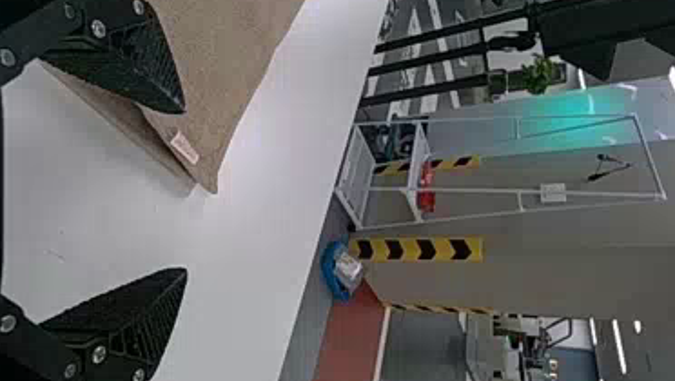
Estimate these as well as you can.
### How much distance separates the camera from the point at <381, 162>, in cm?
approx. 290.5 cm

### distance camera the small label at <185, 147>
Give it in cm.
approx. 30.8 cm

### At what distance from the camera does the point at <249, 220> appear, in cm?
approx. 40.7 cm

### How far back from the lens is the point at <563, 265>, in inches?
approx. 80.3 in

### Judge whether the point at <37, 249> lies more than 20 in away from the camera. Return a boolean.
false

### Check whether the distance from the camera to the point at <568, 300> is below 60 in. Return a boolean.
false

